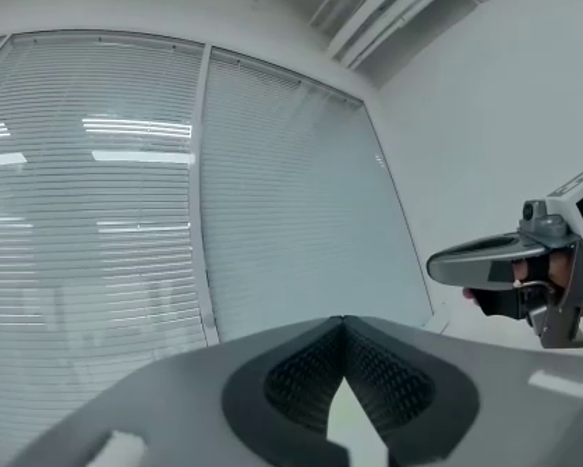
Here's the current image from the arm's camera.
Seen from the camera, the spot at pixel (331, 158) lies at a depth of 39.2 in.
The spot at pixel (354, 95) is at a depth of 50.6 in.
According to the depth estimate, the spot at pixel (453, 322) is 37.4 in from the camera.
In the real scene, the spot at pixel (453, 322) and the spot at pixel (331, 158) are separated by 46.7 in, point to point.
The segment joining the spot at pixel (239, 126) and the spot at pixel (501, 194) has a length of 54.3 in.
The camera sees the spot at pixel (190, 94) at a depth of 29.5 in.
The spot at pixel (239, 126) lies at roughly 32.3 in from the camera.
